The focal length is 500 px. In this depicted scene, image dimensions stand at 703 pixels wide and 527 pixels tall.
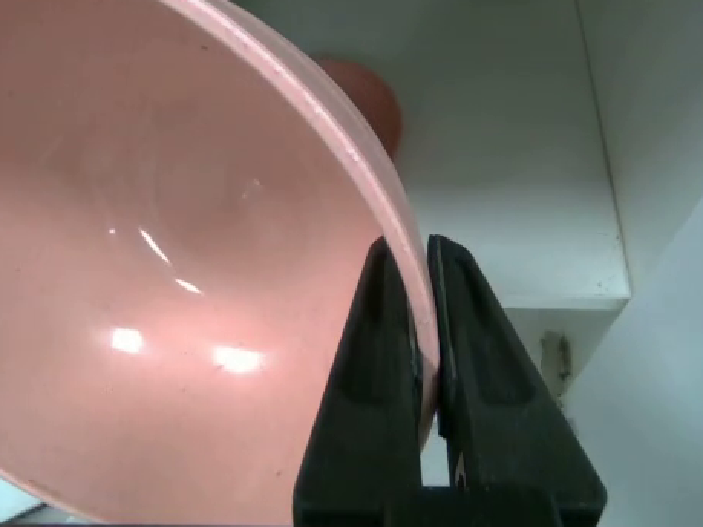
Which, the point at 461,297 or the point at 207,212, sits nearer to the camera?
the point at 461,297

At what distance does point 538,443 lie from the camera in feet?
0.227

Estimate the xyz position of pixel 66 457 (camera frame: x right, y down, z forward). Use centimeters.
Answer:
(-8.5, 5.8, 15.4)

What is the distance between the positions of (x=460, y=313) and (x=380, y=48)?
1.293 feet

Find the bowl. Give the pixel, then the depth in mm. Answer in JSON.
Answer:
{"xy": [123, 265], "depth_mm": 165}

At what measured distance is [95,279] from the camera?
0.540 ft

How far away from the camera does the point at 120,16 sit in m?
0.112

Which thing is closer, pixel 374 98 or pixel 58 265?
pixel 58 265

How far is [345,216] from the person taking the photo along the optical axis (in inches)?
5.09

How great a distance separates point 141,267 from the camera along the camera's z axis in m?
0.165

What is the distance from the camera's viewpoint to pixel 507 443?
6.9 cm

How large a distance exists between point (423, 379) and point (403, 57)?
15.27 inches

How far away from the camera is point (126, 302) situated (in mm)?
167

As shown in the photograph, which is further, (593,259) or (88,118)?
(593,259)

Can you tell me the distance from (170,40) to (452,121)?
0.945 ft

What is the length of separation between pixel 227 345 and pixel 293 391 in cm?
2.9

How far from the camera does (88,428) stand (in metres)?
0.159

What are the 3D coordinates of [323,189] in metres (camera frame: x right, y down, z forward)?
(-0.007, -0.019, 0.129)
